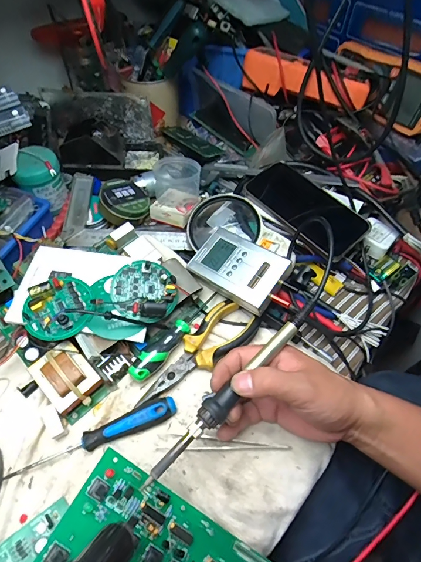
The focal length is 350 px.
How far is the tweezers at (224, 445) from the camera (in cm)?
34.3
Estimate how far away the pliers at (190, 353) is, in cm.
37.9
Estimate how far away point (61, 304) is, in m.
0.348
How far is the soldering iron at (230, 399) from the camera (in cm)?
30.4
